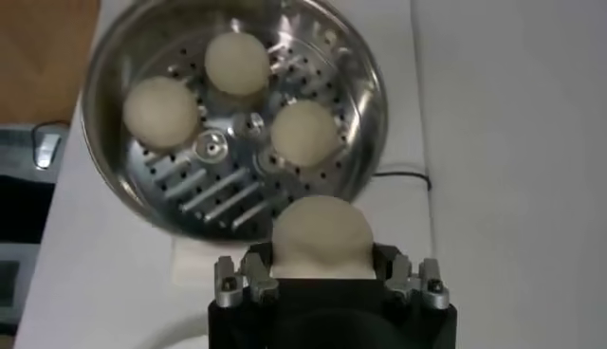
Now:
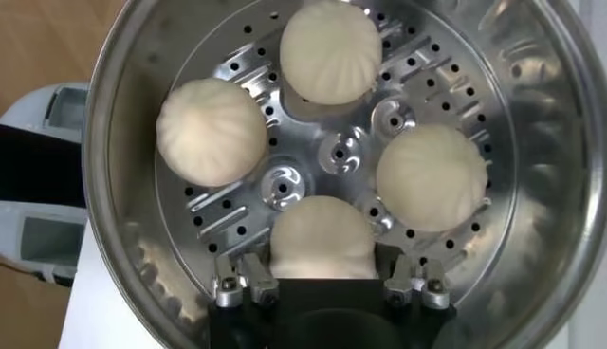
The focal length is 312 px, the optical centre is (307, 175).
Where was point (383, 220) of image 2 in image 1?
[279, 164]
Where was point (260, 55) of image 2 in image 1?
[192, 67]
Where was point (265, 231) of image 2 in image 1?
[201, 174]
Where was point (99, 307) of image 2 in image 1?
[60, 283]
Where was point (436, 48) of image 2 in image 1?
[305, 62]
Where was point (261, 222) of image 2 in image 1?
[198, 170]
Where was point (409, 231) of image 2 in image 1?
[297, 169]
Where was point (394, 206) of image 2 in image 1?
[281, 149]
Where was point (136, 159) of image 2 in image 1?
[110, 127]
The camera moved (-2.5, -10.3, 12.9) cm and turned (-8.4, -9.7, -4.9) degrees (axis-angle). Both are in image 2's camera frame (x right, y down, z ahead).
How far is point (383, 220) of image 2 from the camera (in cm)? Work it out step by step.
Same point in image 1: (279, 164)
Lens distortion: small
With the camera's turn undone = (279, 164) rotated by (8.4, 9.7, 4.9) degrees = (335, 117)
Parallax in y = 117 - 220 = -103 px
Pixels from centre = 117 - 175 = -58 px
Depth = (focal length * move down - pixels from centre * move ahead) / parallax = (312 * (-10.3) - (-58) * 12.9) / (-103) = (-3213.6 - (-748.2)) / (-103) = -2465.4 / (-103) = 23.9 cm
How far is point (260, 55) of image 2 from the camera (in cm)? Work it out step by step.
Same point in image 1: (192, 67)
Lens distortion: small
With the camera's turn undone = (192, 67) rotated by (8.4, 9.7, 4.9) degrees = (255, 11)
Parallax in y = 11 - 55 = -44 px
Pixels from centre = 11 - 175 = -164 px
Depth = (focal length * move down - pixels from centre * move ahead) / parallax = (312 * (-10.3) - (-164) * 12.9) / (-44) = (-3213.6 - (-2115.6)) / (-44) = -1098 / (-44) = 25.0 cm
